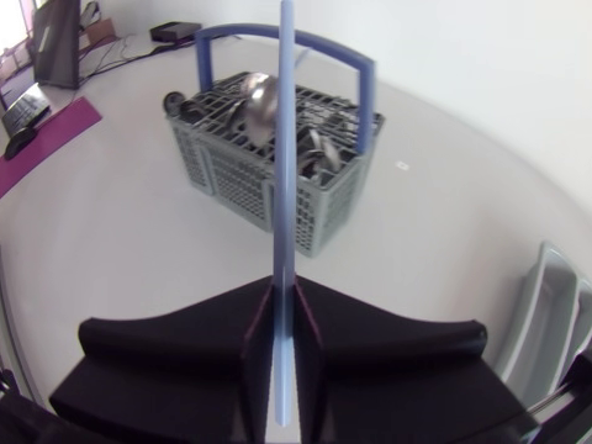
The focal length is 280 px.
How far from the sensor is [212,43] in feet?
2.569

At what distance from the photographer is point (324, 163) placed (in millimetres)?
223

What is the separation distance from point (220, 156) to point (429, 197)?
0.301m

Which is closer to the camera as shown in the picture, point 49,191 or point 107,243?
point 107,243

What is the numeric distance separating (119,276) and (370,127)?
0.326 m

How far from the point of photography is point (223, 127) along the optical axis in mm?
271

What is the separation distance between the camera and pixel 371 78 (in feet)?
0.630

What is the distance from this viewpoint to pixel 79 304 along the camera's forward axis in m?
0.263

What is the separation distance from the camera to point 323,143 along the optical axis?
8.57 inches

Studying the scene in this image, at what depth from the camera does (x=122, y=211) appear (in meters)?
0.351

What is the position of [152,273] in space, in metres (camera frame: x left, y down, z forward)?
(0.170, 0.063, 0.299)

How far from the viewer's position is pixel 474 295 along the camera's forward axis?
0.956ft

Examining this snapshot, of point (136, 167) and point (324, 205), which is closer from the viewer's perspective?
point (324, 205)

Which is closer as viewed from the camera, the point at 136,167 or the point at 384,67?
the point at 136,167

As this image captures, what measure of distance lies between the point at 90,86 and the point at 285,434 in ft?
3.253

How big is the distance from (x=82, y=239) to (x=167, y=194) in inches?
5.89

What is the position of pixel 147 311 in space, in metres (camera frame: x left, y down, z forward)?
(0.164, 0.102, 0.270)
